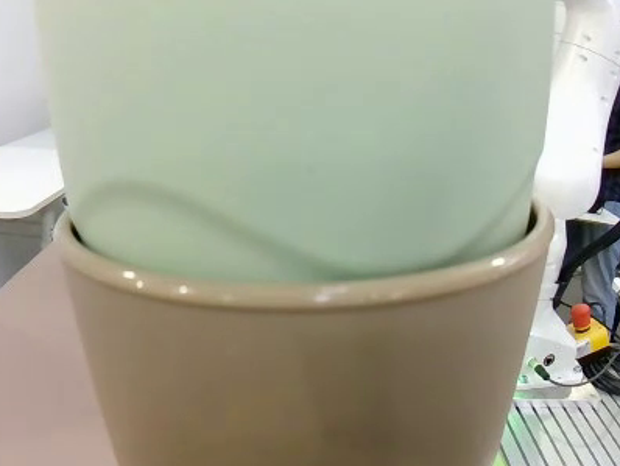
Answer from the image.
* **Euclidean the surface at column 355, row 228–the surface at column 242, row 139:** 1.6 cm
* **the surface at column 427, row 194 to the surface at column 329, row 292 dist:** 1.6 cm
* **range the surface at column 33, row 111 to the surface at column 365, row 11:** 284.5 cm
* **the surface at column 538, row 233 depth:** 7.4 cm
* **the surface at column 329, row 292 or the surface at column 33, row 111 nearer camera:** the surface at column 329, row 292
* **the surface at column 242, row 139 depth estimate:** 6.1 cm
